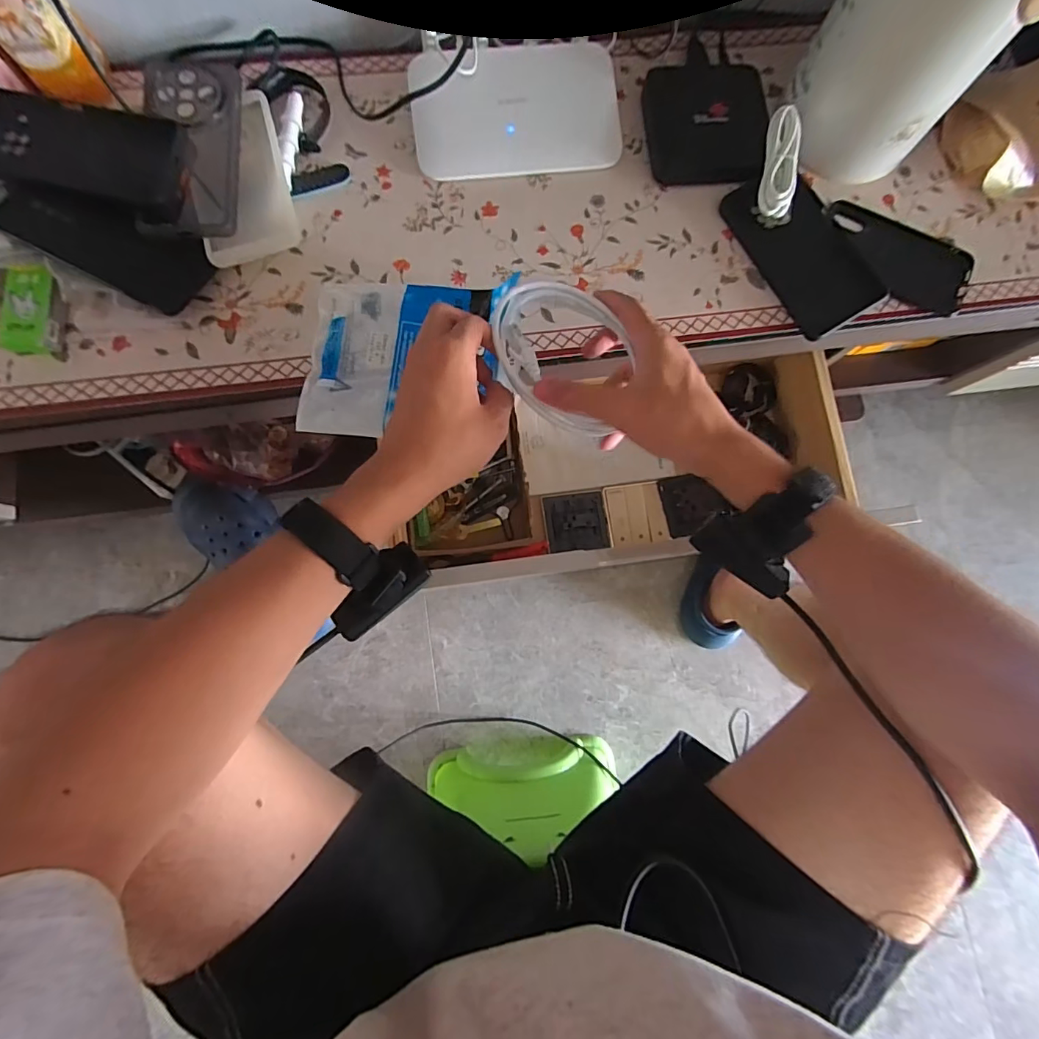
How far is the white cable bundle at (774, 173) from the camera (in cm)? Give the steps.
Endpoints: (791, 104), (770, 227)
Actual span ≈ 11.7 cm
Span in the image = √((791 - 770)² + (227 - 104)²) = 125 px
Focal length ≈ 470 px
Depth = focal length · actual span / span in the image = 470 · 11.7 / 125 = 44.0 cm
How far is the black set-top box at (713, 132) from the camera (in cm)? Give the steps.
Endpoints: (642, 120), (768, 120)
Actual span ≈ 12.4 cm
Span in the image = 768 - 642 = 126 px
Depth = focal length · actual span / span in the image = 470 · 12.4 / 126 = 46.3 cm
